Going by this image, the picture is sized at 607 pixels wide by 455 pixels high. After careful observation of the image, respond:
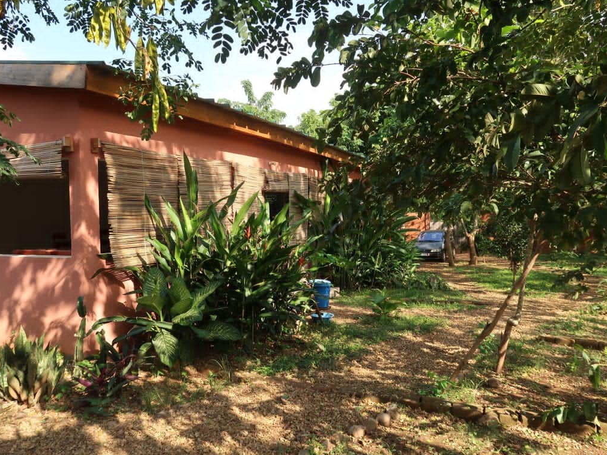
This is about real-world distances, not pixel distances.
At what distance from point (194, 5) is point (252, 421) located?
335 centimetres

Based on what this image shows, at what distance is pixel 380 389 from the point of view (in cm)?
396

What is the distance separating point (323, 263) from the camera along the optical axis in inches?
215

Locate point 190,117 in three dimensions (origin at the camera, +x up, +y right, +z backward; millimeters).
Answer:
(1412, -1450, -5428)

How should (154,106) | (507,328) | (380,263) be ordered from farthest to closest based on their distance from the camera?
(380,263) → (507,328) → (154,106)

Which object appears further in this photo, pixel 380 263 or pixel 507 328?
pixel 380 263

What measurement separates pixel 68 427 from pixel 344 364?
263 centimetres

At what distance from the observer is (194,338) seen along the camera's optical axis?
4535mm

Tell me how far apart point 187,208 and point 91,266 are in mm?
1408

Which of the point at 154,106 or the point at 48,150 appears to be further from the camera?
the point at 48,150

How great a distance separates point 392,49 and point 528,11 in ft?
2.83

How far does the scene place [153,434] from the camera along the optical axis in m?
3.14

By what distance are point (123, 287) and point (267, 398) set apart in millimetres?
2114

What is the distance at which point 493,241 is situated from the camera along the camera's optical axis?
28.1 ft

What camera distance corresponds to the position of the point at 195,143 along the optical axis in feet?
19.2

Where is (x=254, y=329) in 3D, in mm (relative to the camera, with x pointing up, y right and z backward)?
(-1207, -586, -5059)

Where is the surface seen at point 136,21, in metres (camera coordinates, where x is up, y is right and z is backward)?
(2.09, -1.69, -4.26)

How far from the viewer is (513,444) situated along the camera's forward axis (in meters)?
3.03

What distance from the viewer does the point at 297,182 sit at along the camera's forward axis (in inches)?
340

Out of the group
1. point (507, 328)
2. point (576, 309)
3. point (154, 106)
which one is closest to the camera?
point (154, 106)

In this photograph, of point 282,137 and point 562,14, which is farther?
point 282,137

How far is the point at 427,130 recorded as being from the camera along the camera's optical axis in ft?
8.30

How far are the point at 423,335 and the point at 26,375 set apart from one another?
4.50 metres
